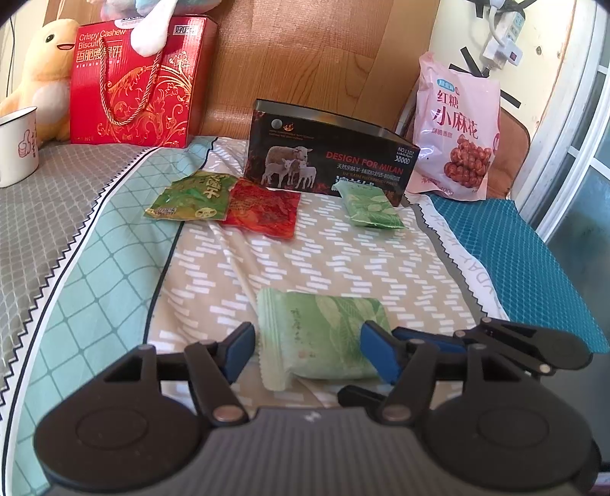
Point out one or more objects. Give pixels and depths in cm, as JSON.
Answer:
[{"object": "red packet", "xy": [263, 210], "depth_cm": 25.1}, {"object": "dark green packet", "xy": [191, 197], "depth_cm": 23.2}, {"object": "patterned cloth", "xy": [343, 263], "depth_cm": 23.3}, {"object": "dark open box", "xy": [332, 160], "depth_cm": 30.5}, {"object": "big pink bag", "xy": [456, 130], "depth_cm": 37.0}]

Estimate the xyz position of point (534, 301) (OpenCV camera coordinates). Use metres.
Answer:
(0.280, 0.050, 0.276)

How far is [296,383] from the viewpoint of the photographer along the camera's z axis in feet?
0.464

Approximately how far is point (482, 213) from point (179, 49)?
1.738 feet

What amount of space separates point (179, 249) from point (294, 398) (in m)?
0.134

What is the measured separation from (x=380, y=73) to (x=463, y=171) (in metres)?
0.222

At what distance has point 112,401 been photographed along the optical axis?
0.175 ft

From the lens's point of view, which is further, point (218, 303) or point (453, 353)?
point (218, 303)

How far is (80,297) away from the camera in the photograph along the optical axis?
0.135m

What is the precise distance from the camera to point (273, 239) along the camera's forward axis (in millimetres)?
235

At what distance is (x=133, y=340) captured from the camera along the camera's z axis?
12.9 centimetres

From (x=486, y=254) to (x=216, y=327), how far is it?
1.072 feet

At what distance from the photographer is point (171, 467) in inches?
1.57

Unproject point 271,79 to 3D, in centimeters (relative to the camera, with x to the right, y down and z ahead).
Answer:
(-7.0, -30.8, 40.5)

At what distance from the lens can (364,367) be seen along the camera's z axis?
13.8 centimetres

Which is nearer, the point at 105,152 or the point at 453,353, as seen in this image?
the point at 453,353

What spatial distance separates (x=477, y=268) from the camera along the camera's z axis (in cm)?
28.3
